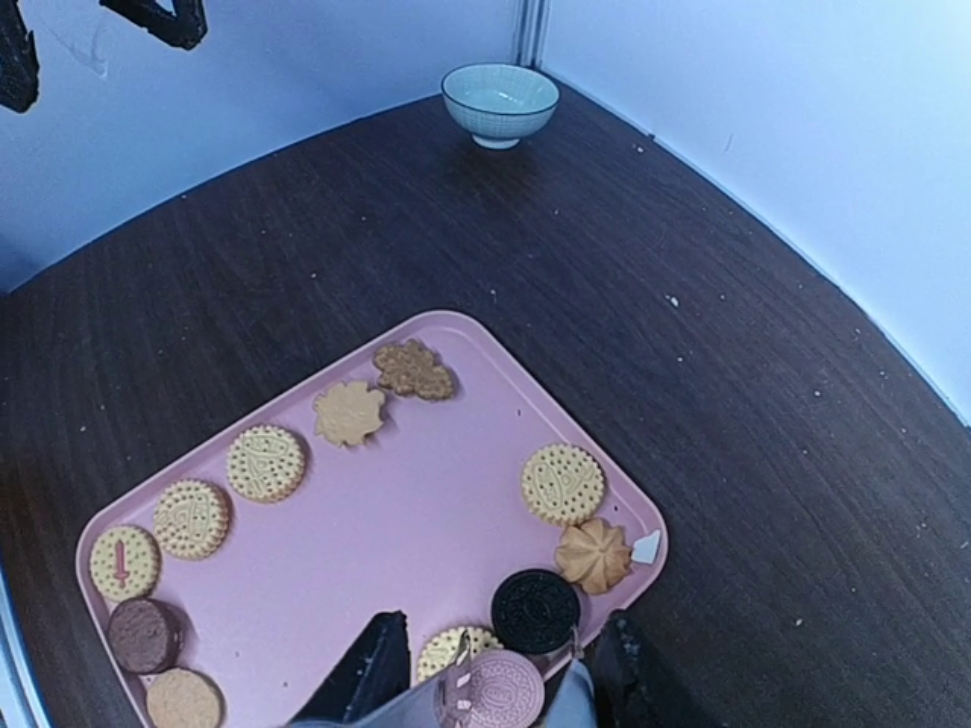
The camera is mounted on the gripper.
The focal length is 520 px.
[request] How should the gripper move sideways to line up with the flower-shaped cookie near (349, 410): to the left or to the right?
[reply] left
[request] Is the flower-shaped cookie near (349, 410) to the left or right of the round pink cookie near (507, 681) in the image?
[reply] left
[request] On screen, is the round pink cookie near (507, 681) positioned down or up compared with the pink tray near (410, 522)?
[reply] down
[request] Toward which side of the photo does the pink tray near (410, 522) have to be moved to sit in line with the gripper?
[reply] right
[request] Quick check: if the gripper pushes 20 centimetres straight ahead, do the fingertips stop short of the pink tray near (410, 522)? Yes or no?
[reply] no
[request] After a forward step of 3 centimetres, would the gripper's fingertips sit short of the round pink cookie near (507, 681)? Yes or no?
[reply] yes
